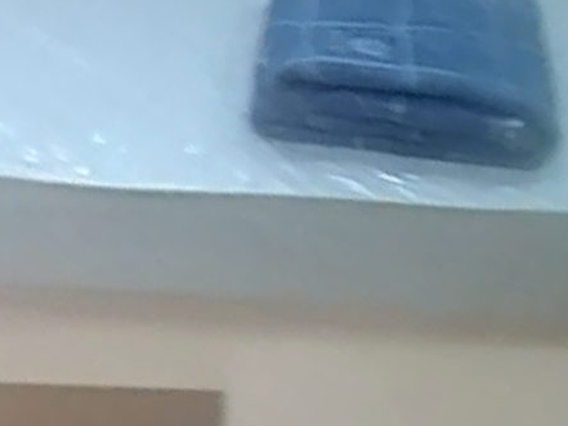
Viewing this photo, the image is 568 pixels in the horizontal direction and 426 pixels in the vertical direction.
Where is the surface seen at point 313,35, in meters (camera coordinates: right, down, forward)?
(0.049, -0.294, 1.627)

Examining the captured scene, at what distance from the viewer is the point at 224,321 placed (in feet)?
5.231

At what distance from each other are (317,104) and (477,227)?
325 millimetres

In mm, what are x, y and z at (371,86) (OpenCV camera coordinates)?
(139, -200, 1557)

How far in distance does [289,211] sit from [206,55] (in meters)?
0.406

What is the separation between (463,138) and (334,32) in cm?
27.3

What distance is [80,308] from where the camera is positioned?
1631mm

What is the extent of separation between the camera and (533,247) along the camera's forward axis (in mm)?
1614

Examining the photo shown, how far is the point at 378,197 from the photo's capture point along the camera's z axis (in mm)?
1558

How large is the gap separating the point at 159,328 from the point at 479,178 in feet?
1.854

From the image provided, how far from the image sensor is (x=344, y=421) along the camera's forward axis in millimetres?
1499

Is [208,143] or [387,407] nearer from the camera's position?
[387,407]

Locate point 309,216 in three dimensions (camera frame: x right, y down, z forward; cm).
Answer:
(4.1, 0.6, 156.6)

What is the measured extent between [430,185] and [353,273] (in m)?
0.187

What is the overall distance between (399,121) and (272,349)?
410mm

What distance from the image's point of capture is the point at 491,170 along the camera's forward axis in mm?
1563

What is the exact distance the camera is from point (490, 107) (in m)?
1.536

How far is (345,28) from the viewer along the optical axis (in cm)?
158.9

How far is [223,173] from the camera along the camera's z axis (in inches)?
62.08
